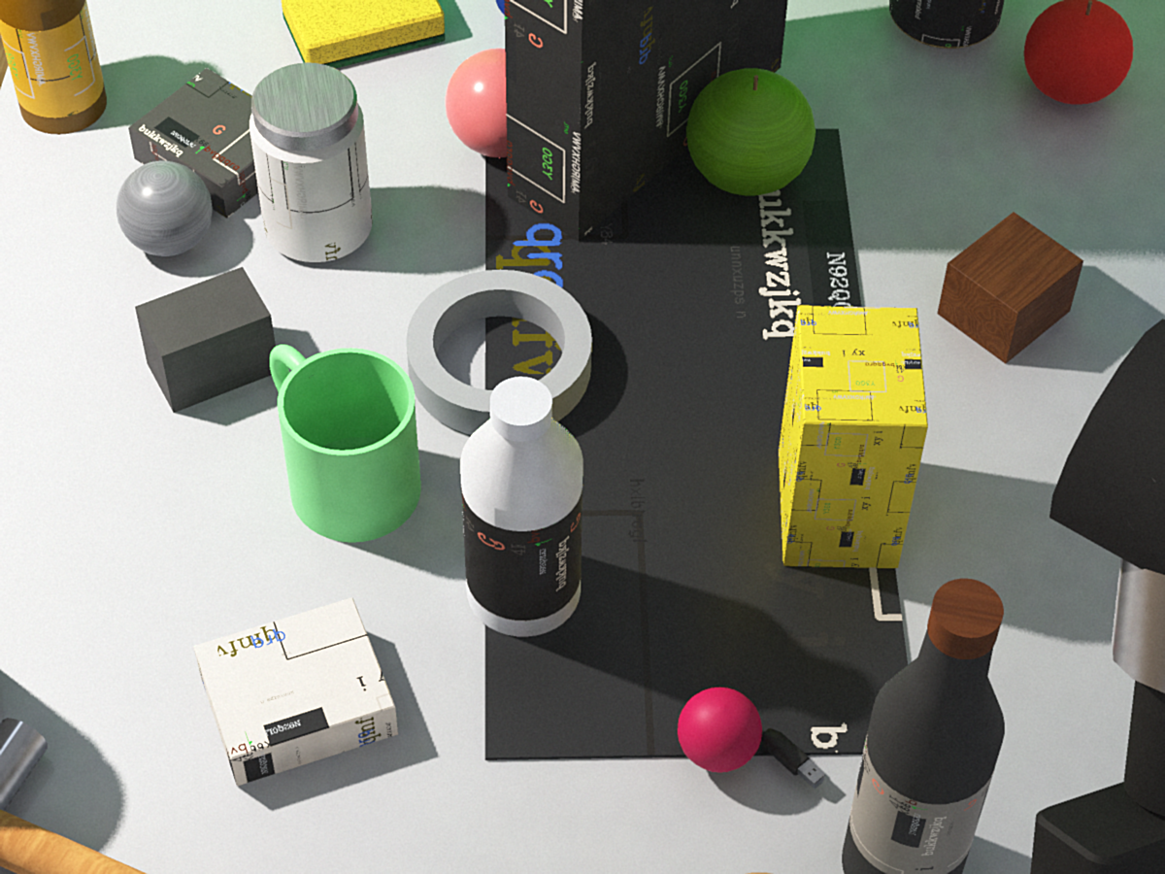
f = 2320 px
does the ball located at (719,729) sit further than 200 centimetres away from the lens no
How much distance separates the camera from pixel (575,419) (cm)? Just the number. 132.7
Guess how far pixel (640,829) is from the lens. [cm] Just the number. 117.0
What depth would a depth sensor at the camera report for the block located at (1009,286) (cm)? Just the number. 133.4
